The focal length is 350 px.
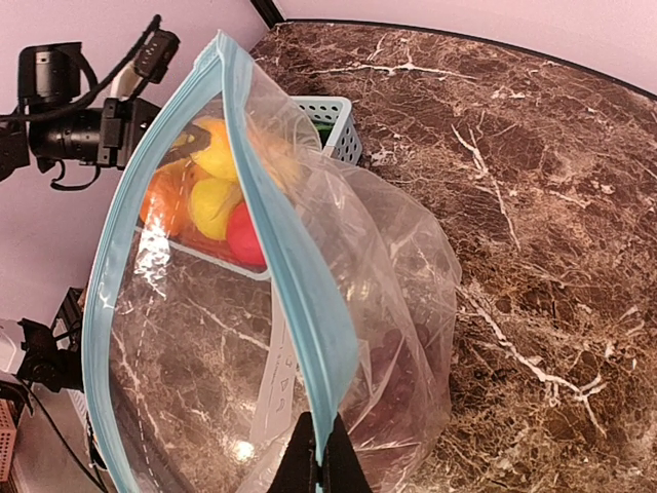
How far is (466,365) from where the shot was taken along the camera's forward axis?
285mm

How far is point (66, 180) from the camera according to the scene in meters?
0.512

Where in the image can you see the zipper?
(299,309)

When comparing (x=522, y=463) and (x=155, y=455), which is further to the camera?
(x=155, y=455)

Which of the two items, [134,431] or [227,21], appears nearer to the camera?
[134,431]

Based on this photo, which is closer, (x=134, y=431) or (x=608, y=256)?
(x=608, y=256)

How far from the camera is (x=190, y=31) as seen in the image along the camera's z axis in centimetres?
56.1

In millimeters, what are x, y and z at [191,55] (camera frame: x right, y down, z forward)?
(-251, -375, 590)

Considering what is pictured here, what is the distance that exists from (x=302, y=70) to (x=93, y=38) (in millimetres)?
370

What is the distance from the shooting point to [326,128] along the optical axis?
0.387 metres

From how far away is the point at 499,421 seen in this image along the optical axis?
9.97 inches

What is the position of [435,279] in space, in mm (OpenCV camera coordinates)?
(105, 29, 304)

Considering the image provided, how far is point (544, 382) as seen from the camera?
0.815 feet

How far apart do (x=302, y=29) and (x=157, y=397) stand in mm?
666

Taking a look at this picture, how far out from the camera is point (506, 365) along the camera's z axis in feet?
0.884

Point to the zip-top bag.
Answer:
[206, 340]

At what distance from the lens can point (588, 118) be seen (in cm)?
30.9

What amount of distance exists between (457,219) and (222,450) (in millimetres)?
358

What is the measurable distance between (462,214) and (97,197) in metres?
0.619
